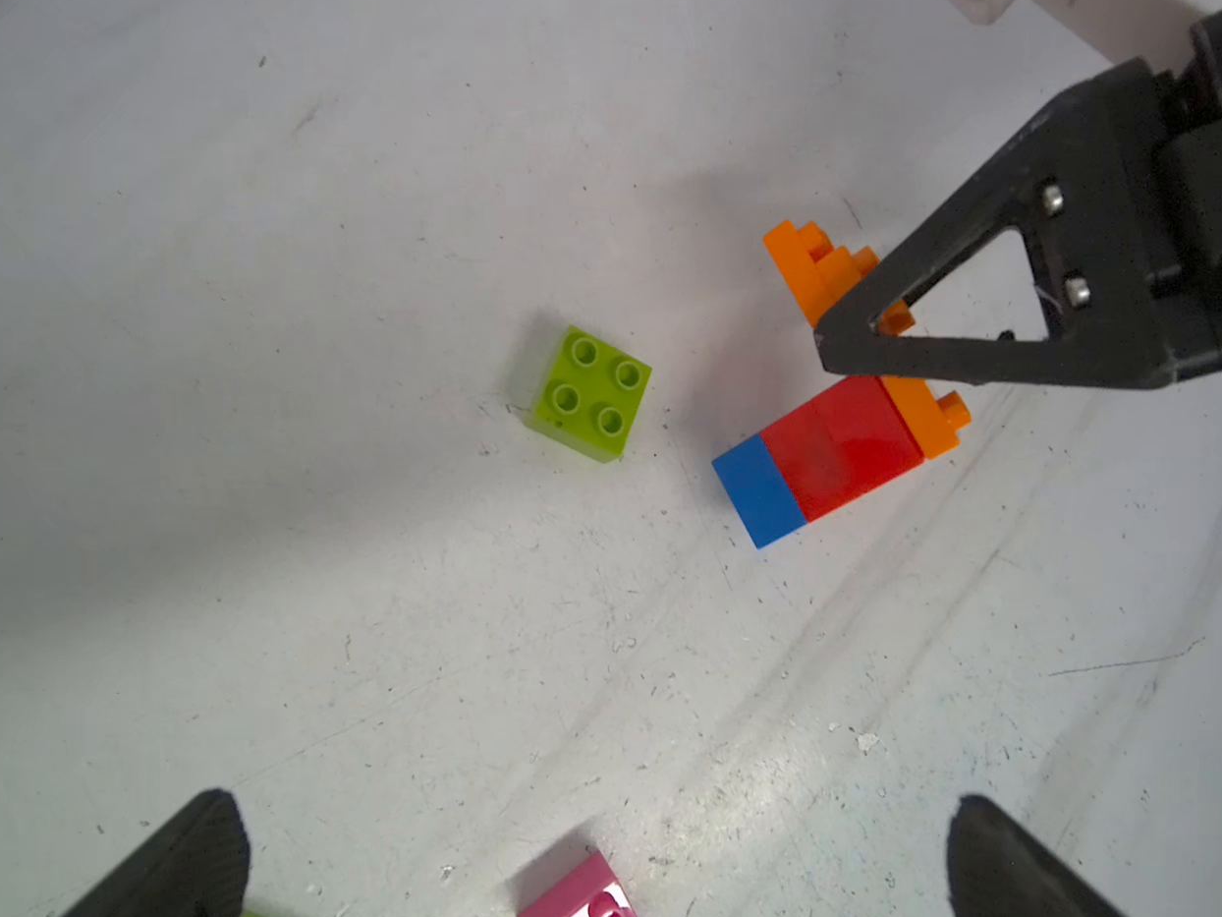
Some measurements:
Input: What does the lime square brick measure across, in mm? Tell me briefly.
Output: 31 mm, roughly.
Input: Along the viewing direction, how far away is the lime square brick, in mm? Tell me briefly.
Output: Depth: 212 mm.
